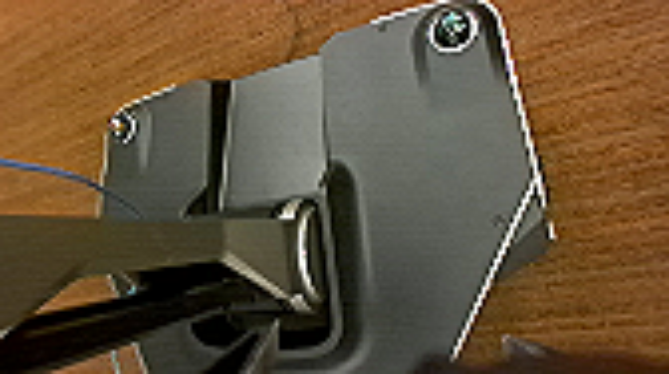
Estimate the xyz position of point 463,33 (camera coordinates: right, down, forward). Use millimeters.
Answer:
(151, -179, 418)

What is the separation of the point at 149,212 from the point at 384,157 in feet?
1.23

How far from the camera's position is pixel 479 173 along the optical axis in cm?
39.0

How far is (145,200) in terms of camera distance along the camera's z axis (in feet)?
1.86

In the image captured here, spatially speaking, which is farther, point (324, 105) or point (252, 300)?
point (324, 105)

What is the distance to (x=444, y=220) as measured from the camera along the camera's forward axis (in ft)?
1.26

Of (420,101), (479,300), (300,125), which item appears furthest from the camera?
(300,125)

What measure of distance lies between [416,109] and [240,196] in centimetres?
27.7

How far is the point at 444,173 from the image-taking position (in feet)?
1.32

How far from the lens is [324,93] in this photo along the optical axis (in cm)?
48.1

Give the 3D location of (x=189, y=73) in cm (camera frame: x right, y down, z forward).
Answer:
(-27.6, -21.7, 68.6)

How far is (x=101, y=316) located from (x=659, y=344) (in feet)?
1.93

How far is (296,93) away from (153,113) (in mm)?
252

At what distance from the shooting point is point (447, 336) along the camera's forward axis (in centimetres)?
36.8

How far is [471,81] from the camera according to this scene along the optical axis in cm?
41.3

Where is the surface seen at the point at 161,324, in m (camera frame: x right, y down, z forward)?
(-0.118, 0.094, 0.245)

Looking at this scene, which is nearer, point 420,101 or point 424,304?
point 424,304

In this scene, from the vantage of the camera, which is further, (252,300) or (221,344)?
(221,344)

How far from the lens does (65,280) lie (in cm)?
18.6

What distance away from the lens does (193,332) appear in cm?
44.5

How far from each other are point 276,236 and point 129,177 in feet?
1.20

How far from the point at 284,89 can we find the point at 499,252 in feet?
1.25

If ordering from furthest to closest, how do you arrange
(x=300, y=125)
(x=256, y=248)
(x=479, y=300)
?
(x=300, y=125) > (x=479, y=300) > (x=256, y=248)
